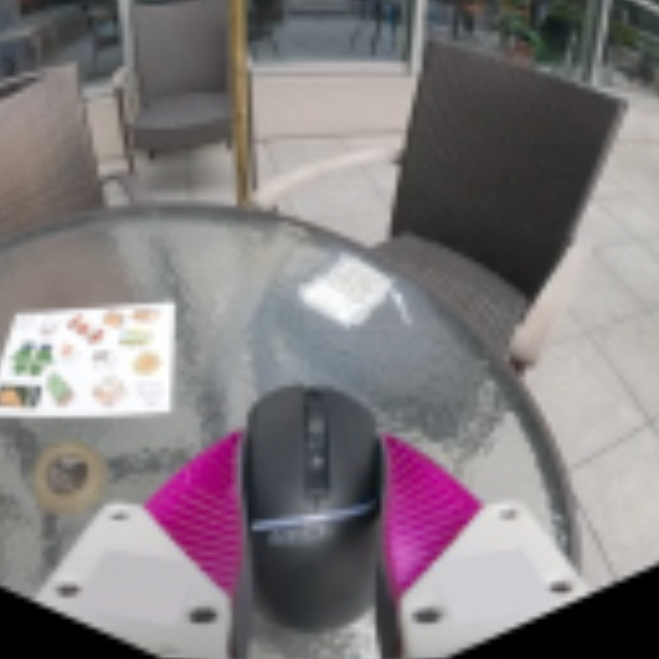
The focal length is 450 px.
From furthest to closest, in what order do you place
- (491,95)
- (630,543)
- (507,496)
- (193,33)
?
(193,33), (630,543), (491,95), (507,496)

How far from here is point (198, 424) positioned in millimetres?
401

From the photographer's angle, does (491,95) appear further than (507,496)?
Yes

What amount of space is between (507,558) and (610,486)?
142.4 centimetres

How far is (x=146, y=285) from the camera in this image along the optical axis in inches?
20.64

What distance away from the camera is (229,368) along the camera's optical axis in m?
0.449

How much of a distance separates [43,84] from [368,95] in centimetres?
215.4

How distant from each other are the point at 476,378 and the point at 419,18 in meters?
2.723

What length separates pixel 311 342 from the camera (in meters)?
0.482

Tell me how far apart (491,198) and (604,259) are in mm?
1365

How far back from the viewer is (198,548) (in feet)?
0.298

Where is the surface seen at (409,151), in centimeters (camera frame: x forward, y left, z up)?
(108.3, -21.1, 45.0)

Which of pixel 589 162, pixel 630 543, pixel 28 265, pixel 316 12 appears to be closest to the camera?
pixel 28 265

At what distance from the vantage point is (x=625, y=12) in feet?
8.300

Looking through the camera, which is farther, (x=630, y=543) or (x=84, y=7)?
(x=84, y=7)

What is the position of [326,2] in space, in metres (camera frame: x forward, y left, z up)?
(2.340, -0.011, 2.078)

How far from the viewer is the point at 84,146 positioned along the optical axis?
1.082m

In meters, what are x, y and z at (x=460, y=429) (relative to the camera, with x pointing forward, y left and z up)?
(0.414, -0.126, -0.099)

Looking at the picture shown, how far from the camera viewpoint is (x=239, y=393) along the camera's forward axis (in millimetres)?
430

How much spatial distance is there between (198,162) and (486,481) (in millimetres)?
2480

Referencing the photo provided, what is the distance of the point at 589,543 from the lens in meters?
1.014

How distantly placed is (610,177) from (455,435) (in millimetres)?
3163

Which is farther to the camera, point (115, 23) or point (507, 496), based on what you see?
point (115, 23)
